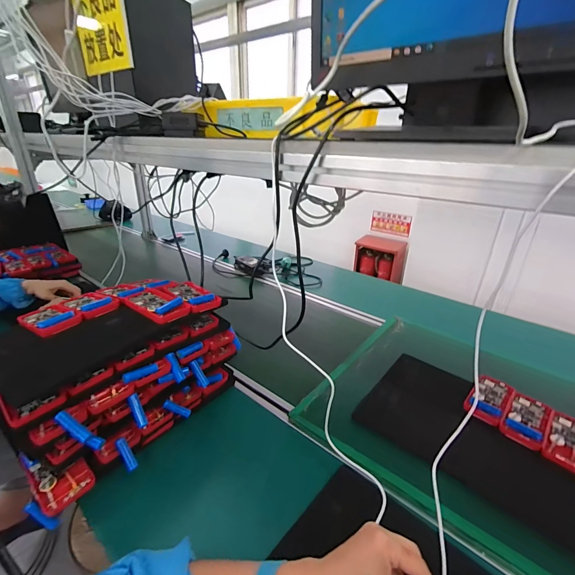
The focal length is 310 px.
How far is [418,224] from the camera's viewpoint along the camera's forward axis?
6.347ft

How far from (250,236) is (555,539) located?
1.297 meters

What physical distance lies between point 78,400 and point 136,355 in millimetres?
93

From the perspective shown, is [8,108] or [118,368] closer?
[118,368]

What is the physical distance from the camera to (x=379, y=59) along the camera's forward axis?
1.325ft

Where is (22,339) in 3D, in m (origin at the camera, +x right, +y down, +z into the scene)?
(-0.401, 0.079, 0.470)

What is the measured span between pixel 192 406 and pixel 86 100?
2.253ft

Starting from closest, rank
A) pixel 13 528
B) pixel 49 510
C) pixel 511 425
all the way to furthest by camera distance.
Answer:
1. pixel 49 510
2. pixel 511 425
3. pixel 13 528

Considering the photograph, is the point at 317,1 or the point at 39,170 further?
the point at 39,170

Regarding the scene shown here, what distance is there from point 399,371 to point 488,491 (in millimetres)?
248

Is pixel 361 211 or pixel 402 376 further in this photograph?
pixel 361 211

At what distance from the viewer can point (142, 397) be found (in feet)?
1.613

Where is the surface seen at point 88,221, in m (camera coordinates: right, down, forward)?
(-1.452, -0.481, 2.273)

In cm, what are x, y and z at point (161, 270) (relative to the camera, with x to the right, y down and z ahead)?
(-70.3, -9.6, 173.1)

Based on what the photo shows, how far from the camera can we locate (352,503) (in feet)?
1.510

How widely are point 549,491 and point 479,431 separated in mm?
124

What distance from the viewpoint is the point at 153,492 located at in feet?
1.620

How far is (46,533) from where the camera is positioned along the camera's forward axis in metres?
1.013

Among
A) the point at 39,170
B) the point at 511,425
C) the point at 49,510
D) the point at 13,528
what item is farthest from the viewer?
the point at 39,170

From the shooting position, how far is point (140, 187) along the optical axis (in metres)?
1.558

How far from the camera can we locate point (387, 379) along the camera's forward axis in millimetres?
647

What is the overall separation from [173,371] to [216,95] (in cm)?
65.8

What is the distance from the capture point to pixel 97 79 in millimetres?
687
